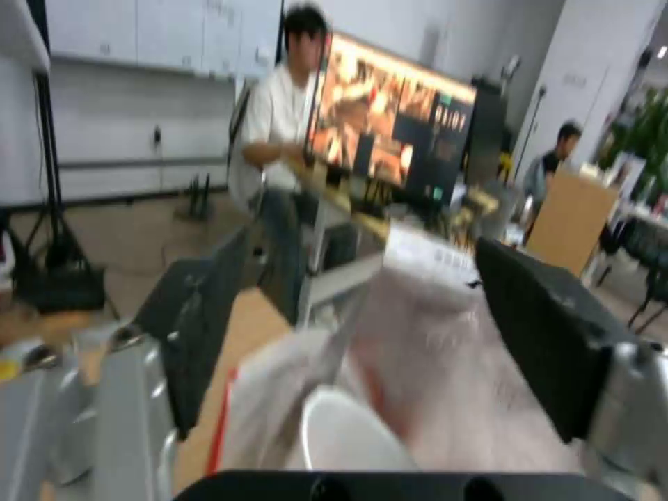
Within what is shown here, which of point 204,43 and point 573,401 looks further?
point 204,43

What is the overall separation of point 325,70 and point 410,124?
365 mm

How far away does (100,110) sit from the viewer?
7.725ft

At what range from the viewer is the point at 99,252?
7.236 feet

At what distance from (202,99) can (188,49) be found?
0.417 m

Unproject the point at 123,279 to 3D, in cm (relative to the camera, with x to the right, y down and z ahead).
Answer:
(-131.4, 12.4, 209.0)

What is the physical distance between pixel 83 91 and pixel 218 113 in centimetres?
101.9

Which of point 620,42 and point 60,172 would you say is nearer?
point 60,172

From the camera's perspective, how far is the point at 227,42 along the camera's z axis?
2703mm

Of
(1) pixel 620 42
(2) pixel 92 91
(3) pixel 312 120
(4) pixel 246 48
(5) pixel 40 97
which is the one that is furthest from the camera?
(1) pixel 620 42

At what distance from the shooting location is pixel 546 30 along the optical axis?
4.974 meters

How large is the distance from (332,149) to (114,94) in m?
1.957

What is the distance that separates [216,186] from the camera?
10.484 feet

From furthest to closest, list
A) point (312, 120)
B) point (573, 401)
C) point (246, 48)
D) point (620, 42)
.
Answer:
point (620, 42) > point (246, 48) > point (312, 120) > point (573, 401)

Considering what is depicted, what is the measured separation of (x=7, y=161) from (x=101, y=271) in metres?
0.961

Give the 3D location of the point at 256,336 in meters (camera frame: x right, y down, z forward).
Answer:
(-0.164, 0.132, 0.713)

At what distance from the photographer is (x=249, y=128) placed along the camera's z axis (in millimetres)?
1840

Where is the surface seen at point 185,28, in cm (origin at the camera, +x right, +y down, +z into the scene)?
(-107.4, -121.3, 241.7)

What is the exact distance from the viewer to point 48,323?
58.71 inches

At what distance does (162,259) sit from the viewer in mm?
2340

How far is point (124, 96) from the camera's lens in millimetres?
2428

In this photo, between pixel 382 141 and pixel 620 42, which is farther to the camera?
pixel 620 42

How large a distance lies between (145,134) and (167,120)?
191mm
